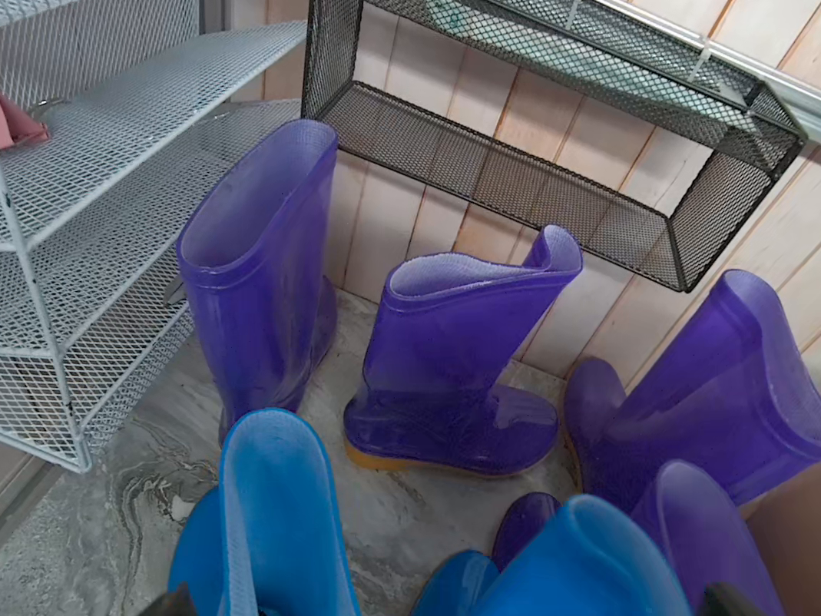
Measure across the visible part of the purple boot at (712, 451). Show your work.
Physical span ≈ 12.6 cm
Opposite edges: (661, 357), (742, 504)
Span in pixels = √((742 - 661)² + (504 - 357)²) = 168 px
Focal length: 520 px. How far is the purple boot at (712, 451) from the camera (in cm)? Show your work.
Depth = focal length × physical span / span in pixels = 520 × 12.6 / 168 = 39.0 cm
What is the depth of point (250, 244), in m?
0.300
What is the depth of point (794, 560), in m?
0.391
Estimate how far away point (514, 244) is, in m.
0.590
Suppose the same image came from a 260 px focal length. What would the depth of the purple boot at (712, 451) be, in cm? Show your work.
Depth = focal length × physical span / span in pixels = 260 × 12.6 / 168 = 19.5 cm
